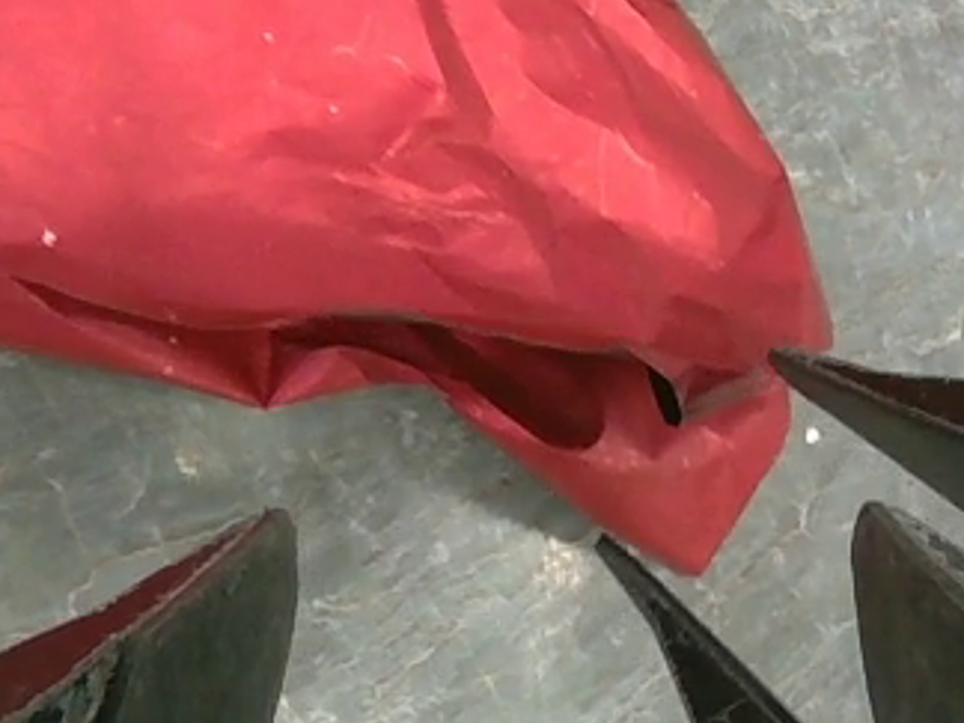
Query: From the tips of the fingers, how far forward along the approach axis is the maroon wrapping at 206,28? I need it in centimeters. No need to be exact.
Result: I'd say 12 cm.
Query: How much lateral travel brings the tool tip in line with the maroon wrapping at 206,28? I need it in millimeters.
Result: From here, 72 mm left.
